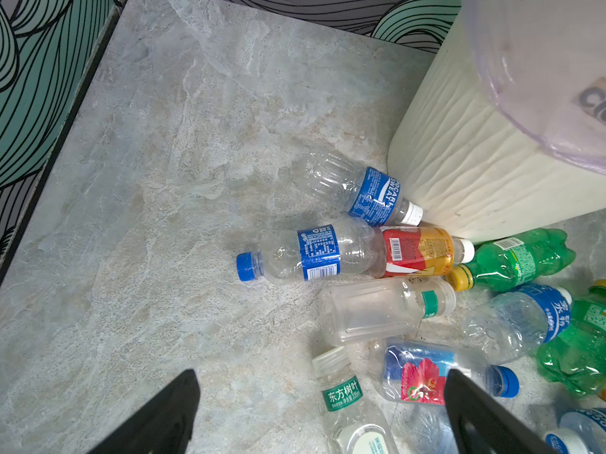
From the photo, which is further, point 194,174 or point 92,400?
point 194,174

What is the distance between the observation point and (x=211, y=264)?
1.040ft

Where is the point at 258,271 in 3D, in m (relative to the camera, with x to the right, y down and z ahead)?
(-0.048, 0.047, 0.288)

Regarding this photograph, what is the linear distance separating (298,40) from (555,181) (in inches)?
16.72

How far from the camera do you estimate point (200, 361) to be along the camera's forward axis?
0.283 m

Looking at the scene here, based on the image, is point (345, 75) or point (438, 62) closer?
point (438, 62)

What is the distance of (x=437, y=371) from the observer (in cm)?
25.3

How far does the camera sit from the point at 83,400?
0.263 m

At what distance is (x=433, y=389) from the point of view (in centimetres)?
24.8

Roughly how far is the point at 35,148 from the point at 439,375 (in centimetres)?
56.6

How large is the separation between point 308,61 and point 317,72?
0.025 metres

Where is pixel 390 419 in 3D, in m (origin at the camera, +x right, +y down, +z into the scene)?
(0.102, 0.208, 0.283)

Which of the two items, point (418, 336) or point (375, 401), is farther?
point (418, 336)

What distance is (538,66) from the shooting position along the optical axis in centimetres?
15.4

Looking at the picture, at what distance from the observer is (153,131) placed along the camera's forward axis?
36.4 centimetres

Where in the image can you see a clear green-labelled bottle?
(342, 397)

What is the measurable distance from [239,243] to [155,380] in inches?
6.27

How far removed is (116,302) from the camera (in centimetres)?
29.4
